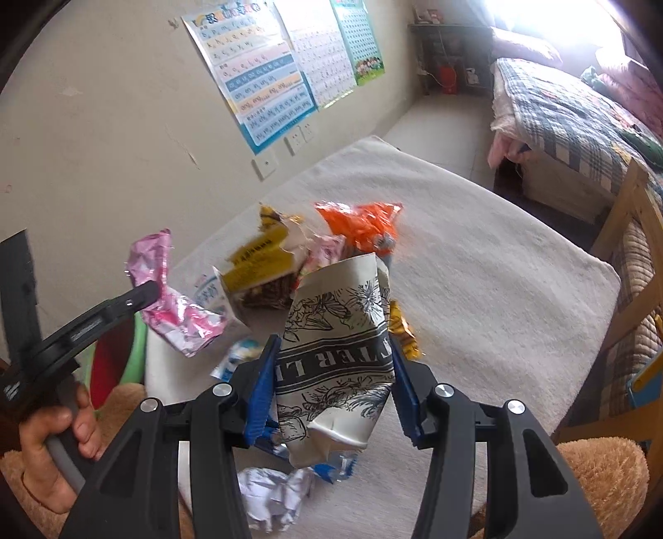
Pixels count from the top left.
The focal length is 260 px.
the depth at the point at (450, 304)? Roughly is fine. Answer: 9 in
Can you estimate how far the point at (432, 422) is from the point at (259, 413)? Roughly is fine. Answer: 2 in
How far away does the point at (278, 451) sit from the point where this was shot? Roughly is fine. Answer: 7 in
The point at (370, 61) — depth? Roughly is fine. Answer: 42 in
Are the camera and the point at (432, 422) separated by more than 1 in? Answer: yes
